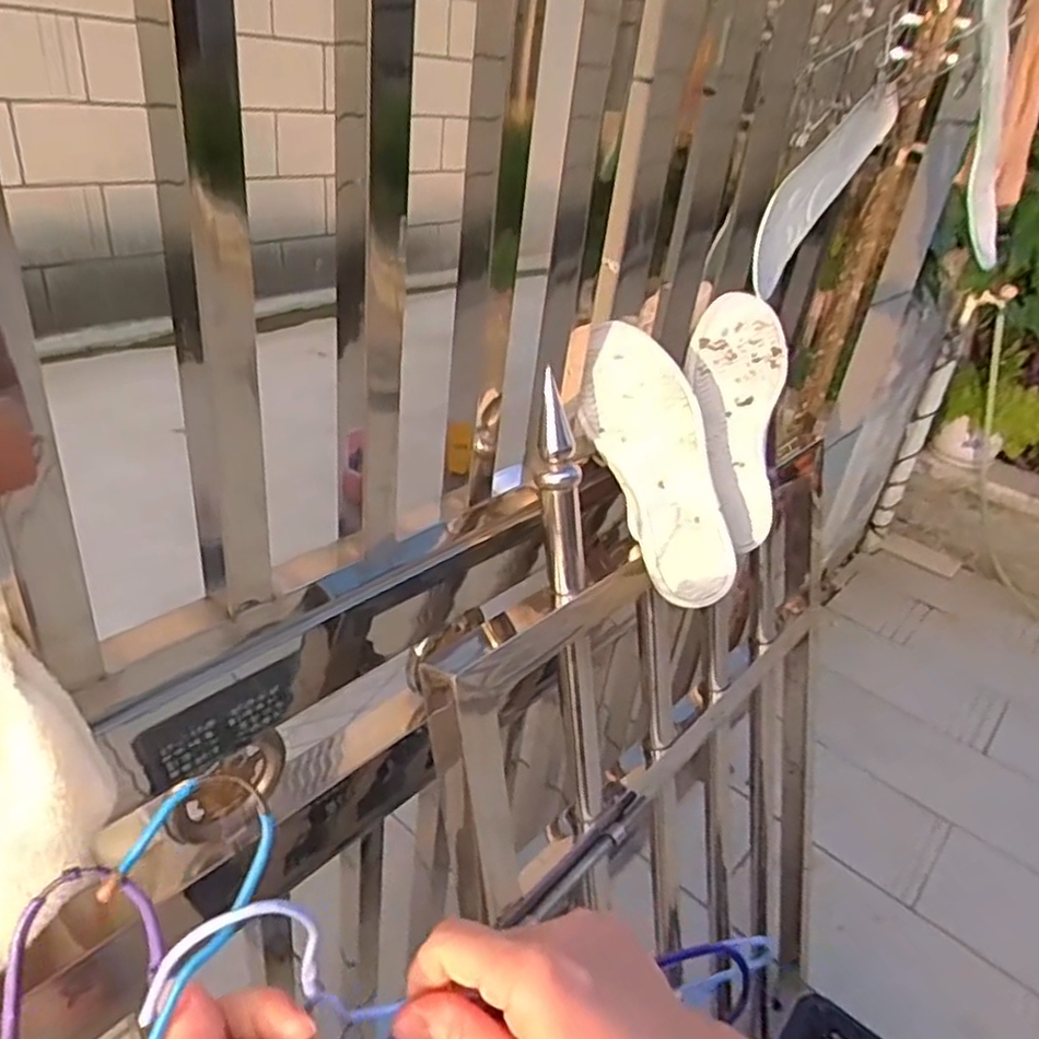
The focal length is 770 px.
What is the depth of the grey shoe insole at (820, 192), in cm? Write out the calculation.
Endpoints: (894, 83), (752, 282)
Real size: about 24.7 cm
Apparent size = sqrt((894 - 752)^2 + (282 - 83)^2) = 244 px
Depth = focal length * real size / apparent size = 770 * 24.7 / 244 = 77.9 cm
